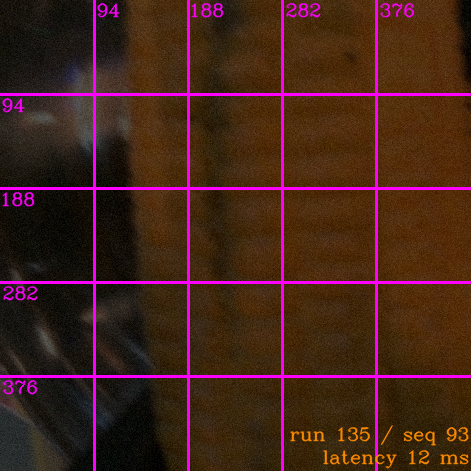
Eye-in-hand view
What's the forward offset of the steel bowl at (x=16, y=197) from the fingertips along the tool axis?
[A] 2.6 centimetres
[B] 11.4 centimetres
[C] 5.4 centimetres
[B] 11.4 centimetres
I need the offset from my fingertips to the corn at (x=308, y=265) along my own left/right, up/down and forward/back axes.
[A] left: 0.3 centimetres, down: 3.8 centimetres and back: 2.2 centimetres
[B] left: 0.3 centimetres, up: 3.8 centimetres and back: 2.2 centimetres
[B] left: 0.3 centimetres, up: 3.8 centimetres and back: 2.2 centimetres
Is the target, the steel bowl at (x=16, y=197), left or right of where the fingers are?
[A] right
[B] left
[B] left
